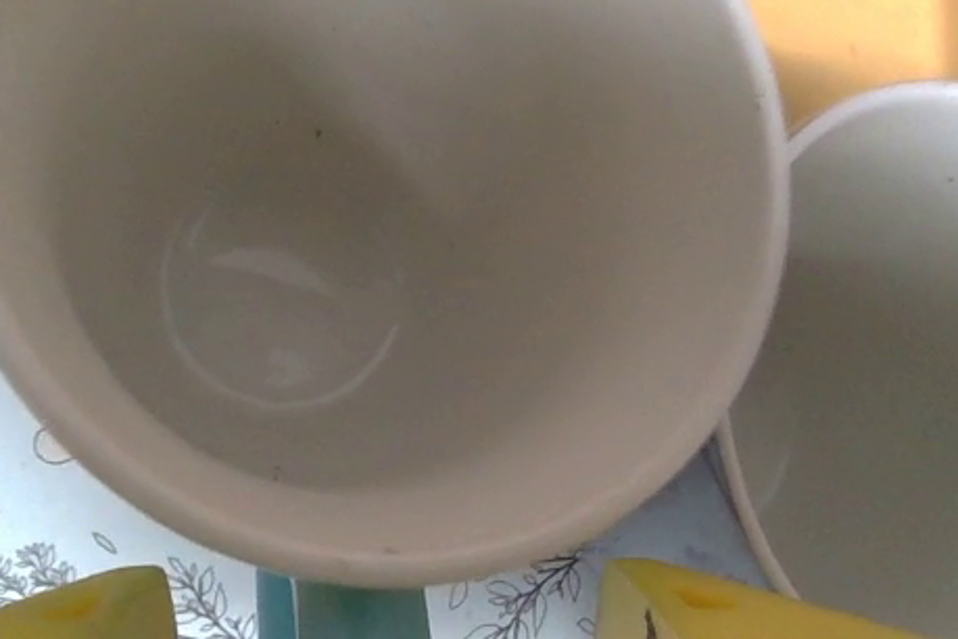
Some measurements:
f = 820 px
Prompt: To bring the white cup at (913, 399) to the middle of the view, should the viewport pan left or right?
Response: right

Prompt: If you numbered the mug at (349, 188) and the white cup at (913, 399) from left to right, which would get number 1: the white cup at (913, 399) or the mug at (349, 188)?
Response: the mug

